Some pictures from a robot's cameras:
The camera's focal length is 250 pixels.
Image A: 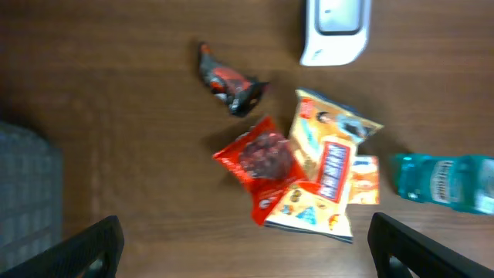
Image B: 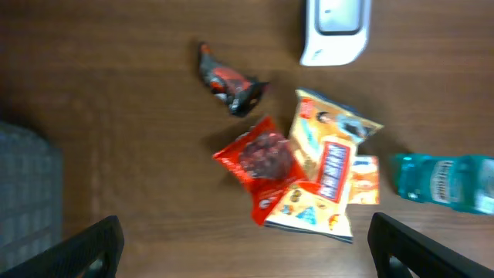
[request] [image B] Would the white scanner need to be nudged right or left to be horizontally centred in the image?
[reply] Left.
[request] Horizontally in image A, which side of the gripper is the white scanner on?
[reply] Right.
